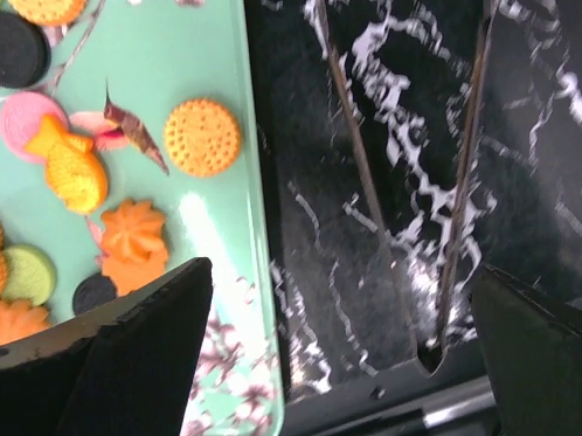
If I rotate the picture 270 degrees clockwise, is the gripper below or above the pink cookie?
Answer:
above
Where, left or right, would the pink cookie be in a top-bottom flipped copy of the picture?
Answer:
left
